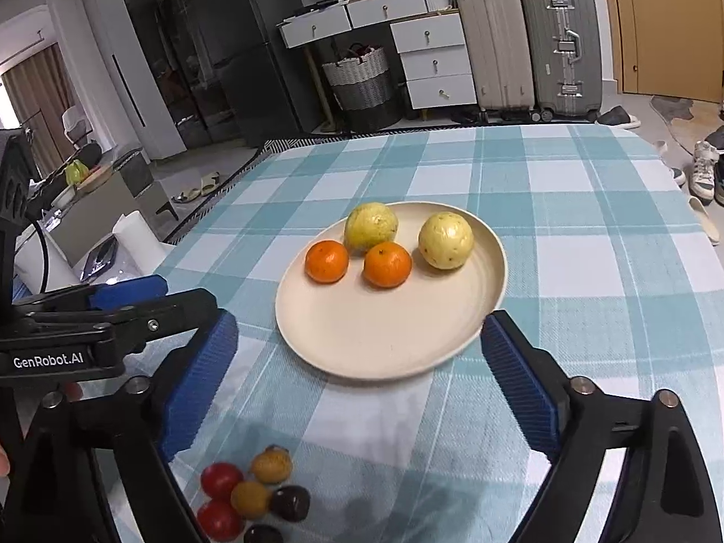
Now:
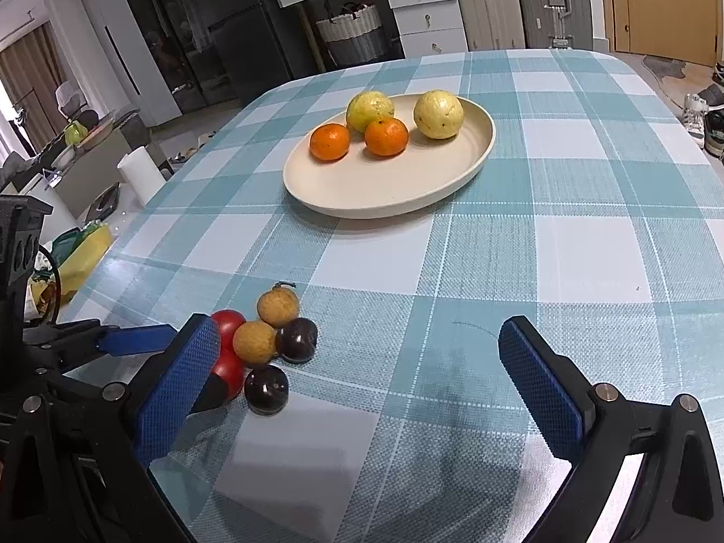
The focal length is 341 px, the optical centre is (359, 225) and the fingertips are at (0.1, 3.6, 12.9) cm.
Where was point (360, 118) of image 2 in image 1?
[360, 239]
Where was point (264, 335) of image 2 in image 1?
[260, 498]
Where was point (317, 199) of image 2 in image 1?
[310, 344]
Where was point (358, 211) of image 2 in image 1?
[352, 367]
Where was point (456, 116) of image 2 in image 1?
[465, 249]
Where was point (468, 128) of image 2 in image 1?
[477, 254]
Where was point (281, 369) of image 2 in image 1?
[277, 528]
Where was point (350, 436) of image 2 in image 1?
out of view
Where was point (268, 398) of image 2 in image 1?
out of view
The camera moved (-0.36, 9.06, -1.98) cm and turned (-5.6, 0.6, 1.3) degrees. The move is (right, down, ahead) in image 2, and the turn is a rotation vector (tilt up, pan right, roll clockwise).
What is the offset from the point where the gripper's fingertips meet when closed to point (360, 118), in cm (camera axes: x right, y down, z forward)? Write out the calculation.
Same point in image 1: (360, 239)
Lens distortion: small
Corrected for the turn = (360, 239) rotated by (5.6, -0.6, -1.3) degrees = (356, 206)
Disparity in y = 206 - 118 = 88 px
Pixels from centre = 206 - 225 = -19 px
Depth = (focal length * move down - pixels from centre * move ahead) / disparity = (341 * 9.06 - (-19) * (-1.98)) / 88 = (3089.46 - 37.62) / 88 = 3051.84 / 88 = 34.7 cm
Right of the camera ~ 0.2 cm
Down from the camera ~ -11.2 cm
Offset = (right, down, depth) - fingertips = (0.2, -11.2, 34.7) - (0.1, 3.6, 12.9) = (0.1, -14.8, 21.8) cm
Between the fingers? no
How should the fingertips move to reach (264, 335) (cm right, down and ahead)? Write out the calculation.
Same point in image 1: (260, 498)
Lens distortion: too large to triangulate
Estimated depth ~ 19.1 cm
Right of the camera ~ -5.6 cm
Down from the camera ~ 6.5 cm
Offset = (right, down, depth) - fingertips = (-5.6, 6.5, 19.1) - (0.1, 3.6, 12.9) = (-5.7, 2.9, 6.2) cm
Between the fingers? no
